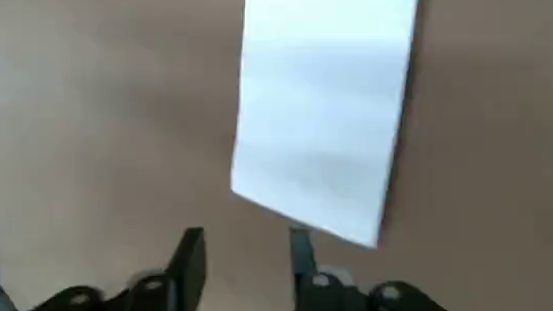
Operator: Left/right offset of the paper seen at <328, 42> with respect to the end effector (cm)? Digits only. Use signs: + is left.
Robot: -5.6
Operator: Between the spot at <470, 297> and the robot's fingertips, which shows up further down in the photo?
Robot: the spot at <470, 297>
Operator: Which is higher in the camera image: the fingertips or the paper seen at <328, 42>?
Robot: the paper seen at <328, 42>
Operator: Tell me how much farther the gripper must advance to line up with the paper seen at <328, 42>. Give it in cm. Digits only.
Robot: 19.6
